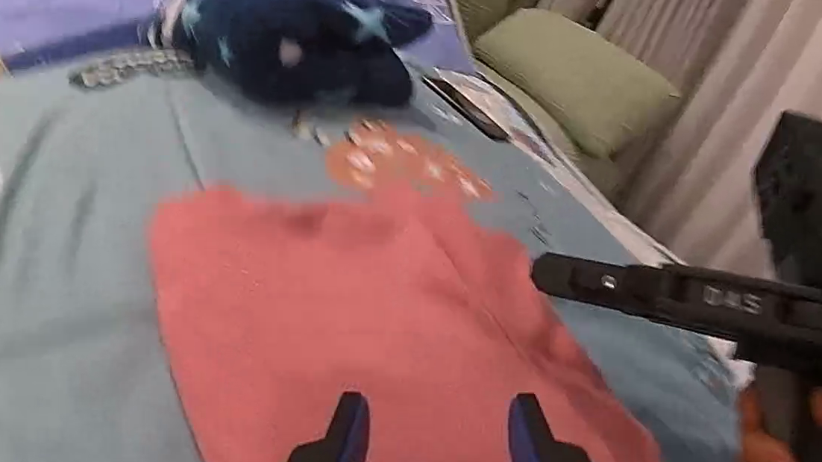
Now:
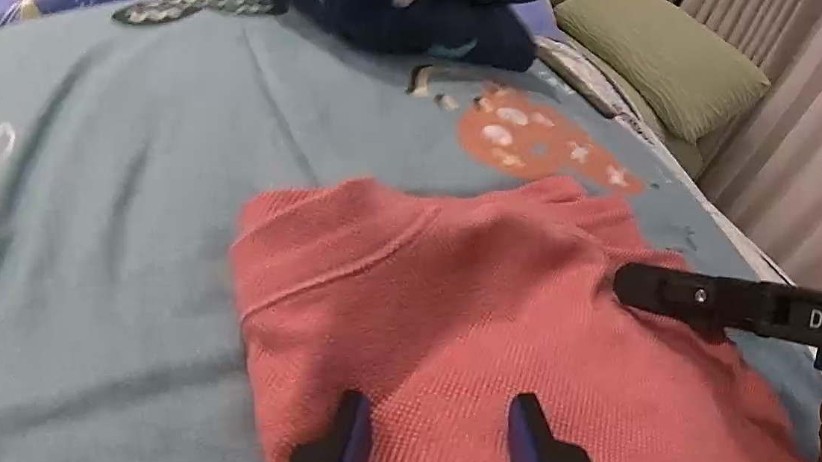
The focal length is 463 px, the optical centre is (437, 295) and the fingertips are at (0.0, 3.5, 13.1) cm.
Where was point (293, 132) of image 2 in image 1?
[202, 179]
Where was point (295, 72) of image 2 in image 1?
[206, 128]
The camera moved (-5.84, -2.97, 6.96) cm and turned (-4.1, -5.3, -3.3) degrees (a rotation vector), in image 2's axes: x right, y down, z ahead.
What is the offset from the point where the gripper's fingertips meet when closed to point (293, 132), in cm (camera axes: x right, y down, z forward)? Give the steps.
Same point in image 1: (202, 179)
Lens distortion: too large to triangulate
Estimated depth ≈ 20.9 cm
Right of the camera ≈ -7.1 cm
Down from the camera ≈ -8.0 cm
Offset = (right, down, depth) − fingertips = (-7.1, -8.0, 20.9) − (0.0, 3.5, 13.1) = (-7.1, -11.5, 7.8) cm
Between the fingers? no
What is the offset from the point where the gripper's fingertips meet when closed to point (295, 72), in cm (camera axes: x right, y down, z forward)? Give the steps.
Same point in image 1: (206, 128)
Lens distortion: too large to triangulate
Estimated depth ≈ 24.9 cm
Right of the camera ≈ -8.7 cm
Down from the camera ≈ -13.6 cm
Offset = (right, down, depth) − fingertips = (-8.7, -13.6, 24.9) − (0.0, 3.5, 13.1) = (-8.7, -17.1, 11.8) cm
Between the fingers? no
